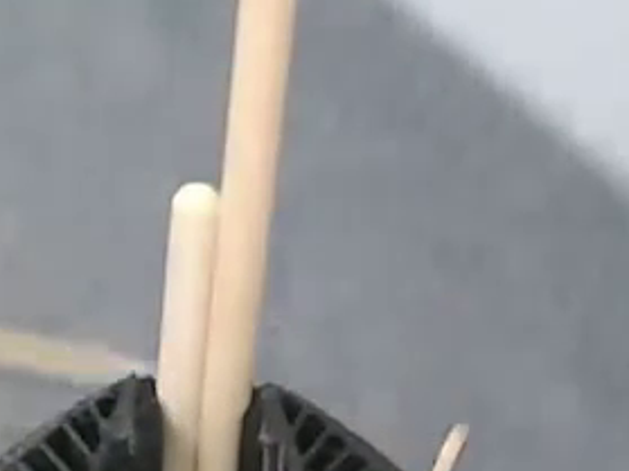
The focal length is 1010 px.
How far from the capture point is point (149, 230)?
1.234ft

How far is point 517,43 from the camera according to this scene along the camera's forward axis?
1.474 feet

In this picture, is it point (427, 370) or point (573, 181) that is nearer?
point (427, 370)

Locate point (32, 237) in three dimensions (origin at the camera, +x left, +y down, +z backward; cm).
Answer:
(10.1, 0.1, -36.2)

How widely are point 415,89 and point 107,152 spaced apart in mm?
141

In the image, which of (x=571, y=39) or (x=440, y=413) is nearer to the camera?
(x=440, y=413)

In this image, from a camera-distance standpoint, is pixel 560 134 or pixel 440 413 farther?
pixel 560 134

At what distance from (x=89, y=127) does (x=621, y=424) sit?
0.233m

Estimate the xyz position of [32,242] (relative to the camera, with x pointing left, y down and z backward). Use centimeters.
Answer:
(10.1, 0.2, -36.1)

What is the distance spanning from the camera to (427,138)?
435 mm

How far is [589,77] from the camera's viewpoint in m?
0.438

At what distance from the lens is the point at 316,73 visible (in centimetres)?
43.7

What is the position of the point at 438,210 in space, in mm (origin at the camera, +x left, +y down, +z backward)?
(-51, -10, -417)

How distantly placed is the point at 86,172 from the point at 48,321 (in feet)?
0.206

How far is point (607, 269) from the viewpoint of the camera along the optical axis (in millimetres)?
426

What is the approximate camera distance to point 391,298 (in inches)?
15.39

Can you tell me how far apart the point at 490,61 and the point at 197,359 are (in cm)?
36.7

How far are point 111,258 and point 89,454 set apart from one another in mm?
258

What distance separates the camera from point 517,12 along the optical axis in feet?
1.443

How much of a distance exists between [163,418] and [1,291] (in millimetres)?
243

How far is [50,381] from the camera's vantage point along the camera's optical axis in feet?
1.109
